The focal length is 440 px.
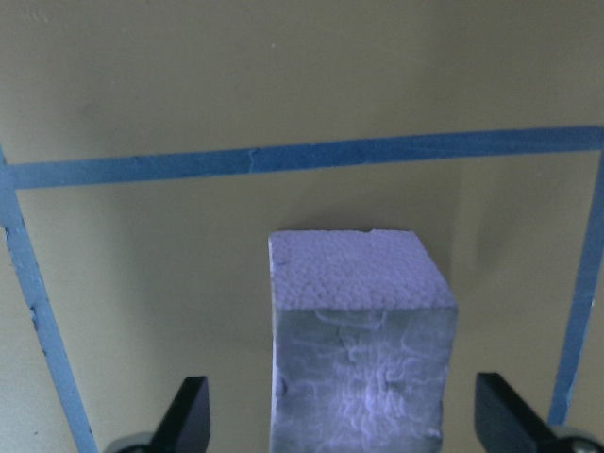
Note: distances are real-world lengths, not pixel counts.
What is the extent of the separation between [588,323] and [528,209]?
0.07m

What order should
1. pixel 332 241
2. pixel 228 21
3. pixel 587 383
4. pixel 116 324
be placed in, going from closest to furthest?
1. pixel 228 21
2. pixel 332 241
3. pixel 116 324
4. pixel 587 383

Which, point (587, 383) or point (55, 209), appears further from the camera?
point (587, 383)

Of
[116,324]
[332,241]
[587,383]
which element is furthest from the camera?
[587,383]

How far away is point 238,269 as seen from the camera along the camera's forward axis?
186 mm

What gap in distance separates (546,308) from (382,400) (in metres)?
0.10

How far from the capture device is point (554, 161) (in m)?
0.17

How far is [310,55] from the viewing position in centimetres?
15.5

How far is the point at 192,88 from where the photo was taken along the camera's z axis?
158 millimetres

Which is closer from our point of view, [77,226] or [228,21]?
[228,21]

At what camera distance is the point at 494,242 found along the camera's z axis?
7.30 inches

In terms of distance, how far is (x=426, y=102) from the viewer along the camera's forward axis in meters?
0.16

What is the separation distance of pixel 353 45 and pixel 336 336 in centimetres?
10.0

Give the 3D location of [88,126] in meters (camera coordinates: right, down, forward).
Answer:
(-0.081, -0.036, 0.162)

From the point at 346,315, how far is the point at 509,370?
0.13 metres

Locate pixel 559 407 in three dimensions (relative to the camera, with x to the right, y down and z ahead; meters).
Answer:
(0.129, 0.094, 0.222)

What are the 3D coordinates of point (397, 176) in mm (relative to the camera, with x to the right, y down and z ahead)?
(36, -19, 173)

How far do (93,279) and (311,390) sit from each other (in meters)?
0.11

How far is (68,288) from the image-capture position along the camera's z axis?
0.19 metres

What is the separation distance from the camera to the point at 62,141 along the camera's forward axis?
0.537ft

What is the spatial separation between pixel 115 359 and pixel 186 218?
80 millimetres

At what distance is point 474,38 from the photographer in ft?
0.51

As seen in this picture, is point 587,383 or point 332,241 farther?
point 587,383
